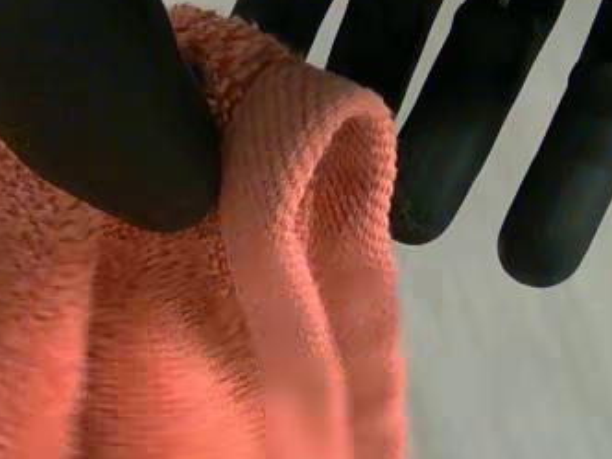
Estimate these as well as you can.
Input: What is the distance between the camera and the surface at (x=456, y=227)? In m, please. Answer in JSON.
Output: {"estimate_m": 0.582}
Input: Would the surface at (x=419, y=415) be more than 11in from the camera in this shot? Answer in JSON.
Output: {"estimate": true}
